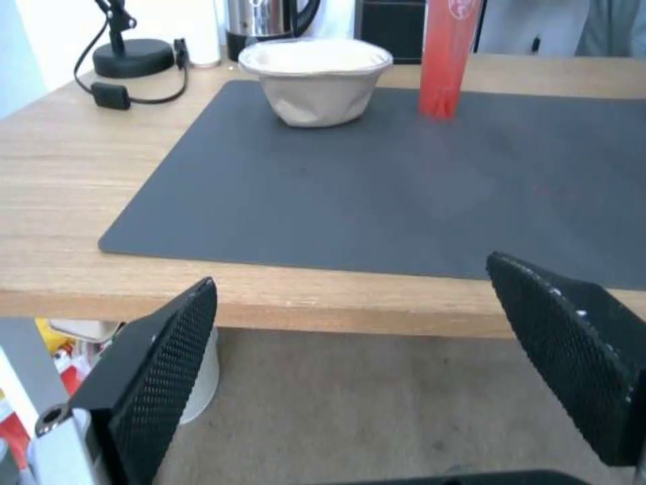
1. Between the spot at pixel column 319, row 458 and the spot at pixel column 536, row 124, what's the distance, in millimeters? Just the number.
779
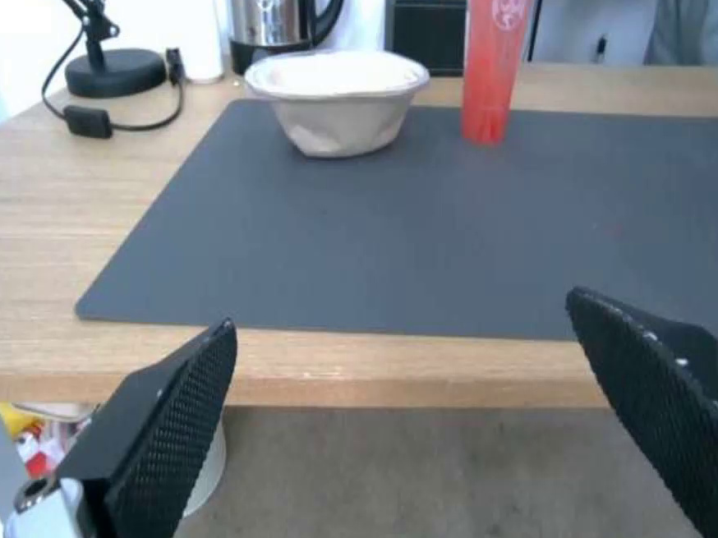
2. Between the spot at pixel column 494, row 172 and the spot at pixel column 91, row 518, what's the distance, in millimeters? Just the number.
454
